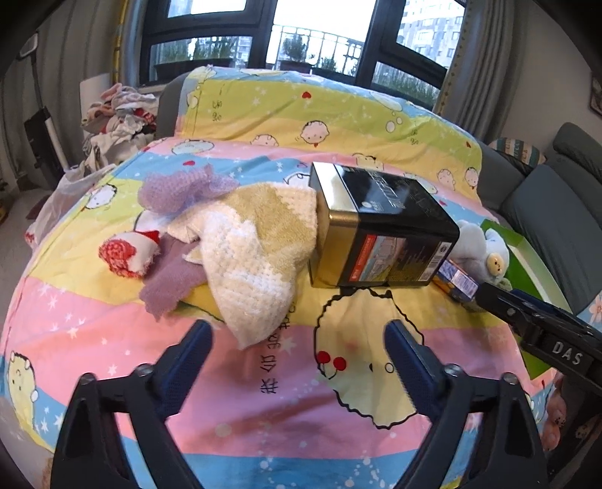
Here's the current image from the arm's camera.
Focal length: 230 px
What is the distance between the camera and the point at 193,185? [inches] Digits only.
8.0
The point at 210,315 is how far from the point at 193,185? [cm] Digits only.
12.4
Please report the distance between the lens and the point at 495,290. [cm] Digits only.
11.7
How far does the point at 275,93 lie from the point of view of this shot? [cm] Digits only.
48.9
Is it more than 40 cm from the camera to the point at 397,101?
Yes
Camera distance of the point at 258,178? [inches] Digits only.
15.1
